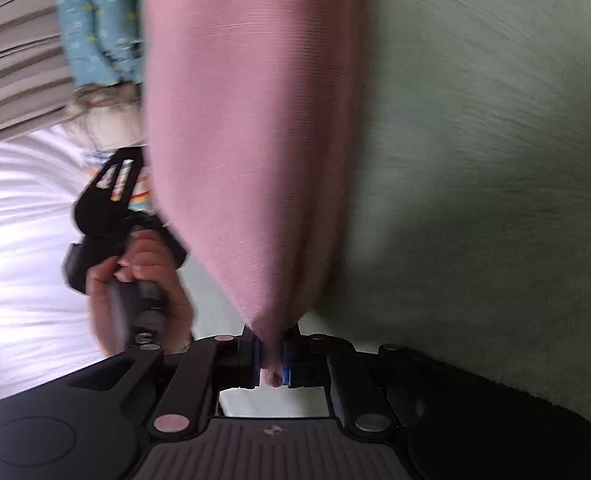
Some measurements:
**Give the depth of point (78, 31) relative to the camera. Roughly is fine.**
Roughly 0.9 metres from the viewpoint.

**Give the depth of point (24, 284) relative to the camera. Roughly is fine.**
Roughly 1.7 metres from the viewpoint.

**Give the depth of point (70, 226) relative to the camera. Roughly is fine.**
Roughly 1.6 metres from the viewpoint.

